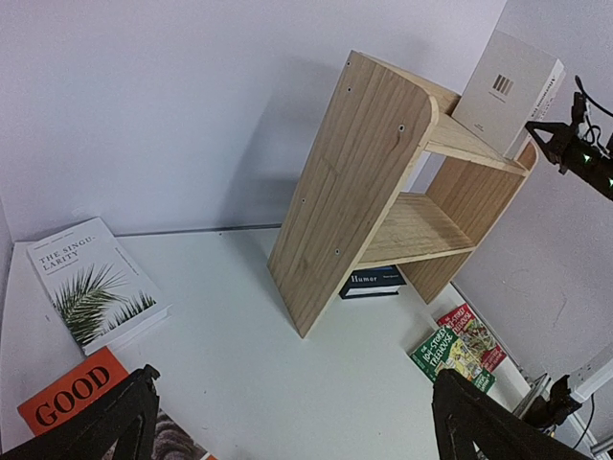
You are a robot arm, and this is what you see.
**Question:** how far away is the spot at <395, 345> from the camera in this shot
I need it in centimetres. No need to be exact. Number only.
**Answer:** 66

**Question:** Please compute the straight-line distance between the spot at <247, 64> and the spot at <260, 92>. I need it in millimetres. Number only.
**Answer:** 66

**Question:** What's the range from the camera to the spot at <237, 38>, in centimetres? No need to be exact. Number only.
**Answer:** 51

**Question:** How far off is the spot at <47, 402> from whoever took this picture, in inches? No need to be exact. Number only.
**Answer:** 12

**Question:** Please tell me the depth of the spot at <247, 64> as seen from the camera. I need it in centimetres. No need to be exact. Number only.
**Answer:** 55

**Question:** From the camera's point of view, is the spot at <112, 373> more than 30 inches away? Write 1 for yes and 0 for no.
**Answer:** 0

